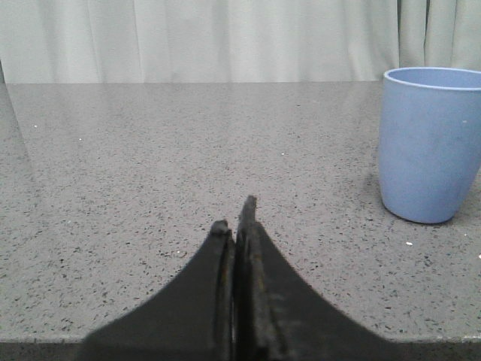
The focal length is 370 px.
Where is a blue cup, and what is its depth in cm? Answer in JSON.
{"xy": [428, 144], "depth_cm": 24.7}
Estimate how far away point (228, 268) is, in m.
0.098
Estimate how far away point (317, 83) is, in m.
0.752
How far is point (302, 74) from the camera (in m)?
0.765
